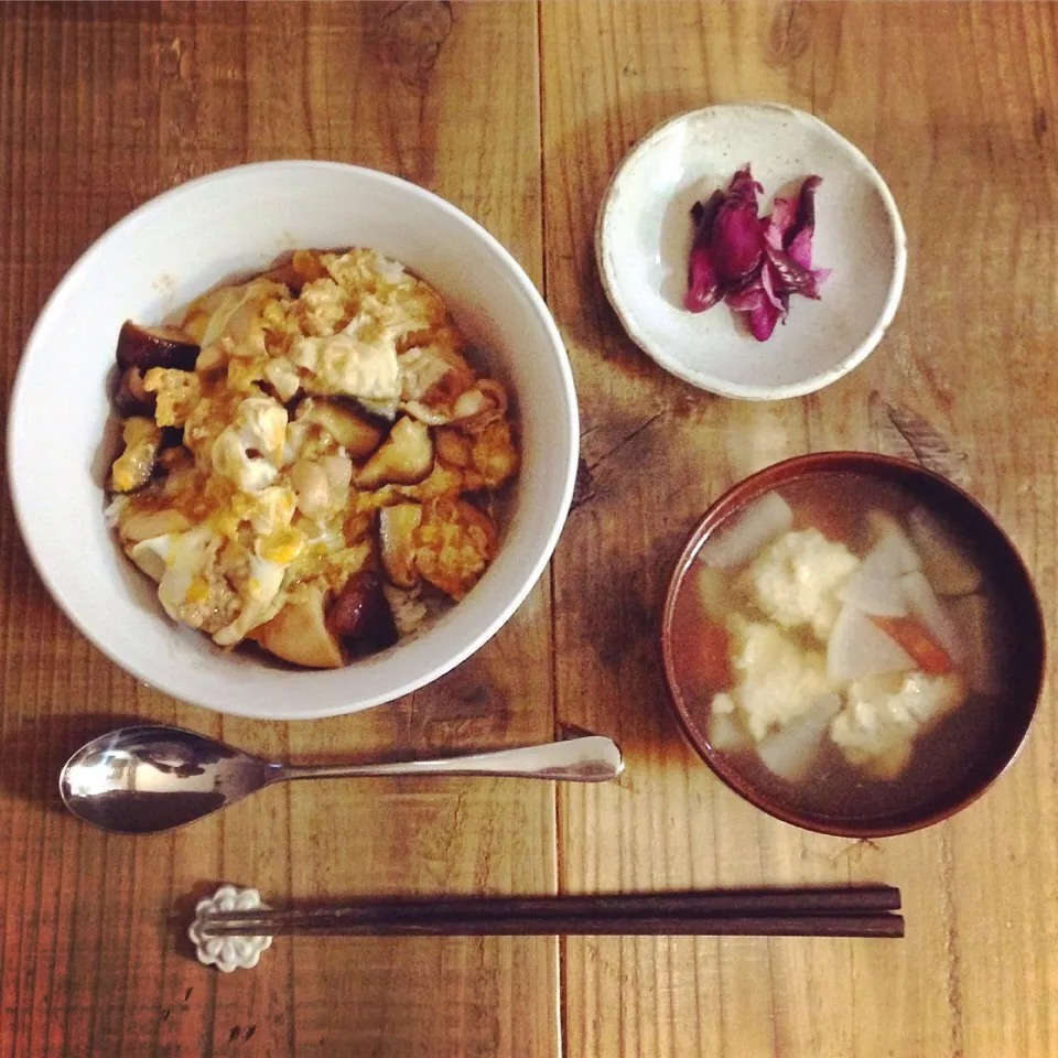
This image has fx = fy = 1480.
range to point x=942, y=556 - 19.2 inches
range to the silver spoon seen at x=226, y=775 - 19.0 inches
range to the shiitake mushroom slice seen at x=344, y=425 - 18.2 inches
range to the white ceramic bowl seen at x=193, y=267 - 18.5 inches
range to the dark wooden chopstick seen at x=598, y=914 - 18.9 inches
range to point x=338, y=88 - 20.8 inches
